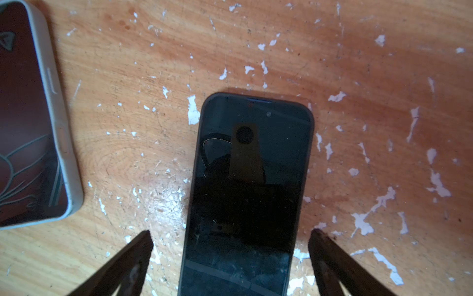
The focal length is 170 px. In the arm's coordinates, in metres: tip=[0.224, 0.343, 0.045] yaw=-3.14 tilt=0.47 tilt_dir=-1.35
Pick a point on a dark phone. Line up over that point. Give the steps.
Dark phone: pixel (250, 184)
Going straight down, the gripper lands at: (232, 222)
Gap right in the image ~ 0.013 m
Gap up in the image ~ 0.025 m
Image right, in the arm's axes = (cos(yaw), sin(yaw)) = (cos(-3.14), sin(-3.14)) = (-1.000, -0.002)
Image up, in the arm's axes = (-sin(yaw), cos(yaw)) = (0.002, -1.000)
Move = gap right * image right + gap up * image up = 0.013 * (-1.000, -0.002) + 0.025 * (0.002, -1.000) = (-0.013, -0.025) m
Goal = tip + move = (0.224, 0.343) + (-0.013, -0.025) = (0.211, 0.318) m
Length of the move = sqrt((-0.013)**2 + (-0.025)**2) = 0.028 m
Lined up before moving (within 0.02 m)? 0.028 >= 0.02, so no
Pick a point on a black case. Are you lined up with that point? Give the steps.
Black case: pixel (310, 128)
Going straight down, the gripper lands at: (232, 222)
Gap right in the image ~ 0.050 m
Gap up in the image ~ 0.060 m
Image right, in the arm's axes = (cos(yaw), sin(yaw)) = (cos(-3.14), sin(-3.14)) = (-1.000, -0.002)
Image up, in the arm's axes = (-sin(yaw), cos(yaw)) = (0.002, -1.000)
Move = gap right * image right + gap up * image up = 0.050 * (-1.000, -0.002) + 0.060 * (0.002, -1.000) = (-0.050, -0.060) m
Goal = tip + move = (0.224, 0.343) + (-0.050, -0.060) = (0.174, 0.283) m
Length of the move = sqrt((-0.050)**2 + (-0.060)**2) = 0.078 m
Lined up (within 0.02 m)? 0.078 >= 0.02, so no
